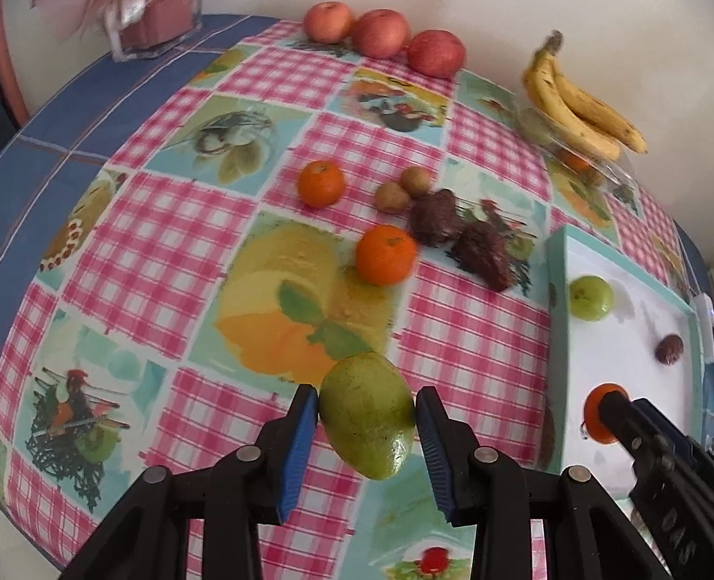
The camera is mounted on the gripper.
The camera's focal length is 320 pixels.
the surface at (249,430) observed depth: 6.2 inches
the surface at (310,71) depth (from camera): 11.6 inches
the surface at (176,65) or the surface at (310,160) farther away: the surface at (176,65)
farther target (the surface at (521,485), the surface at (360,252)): the surface at (360,252)
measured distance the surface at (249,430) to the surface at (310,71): 13.8 inches
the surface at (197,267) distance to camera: 7.5 inches
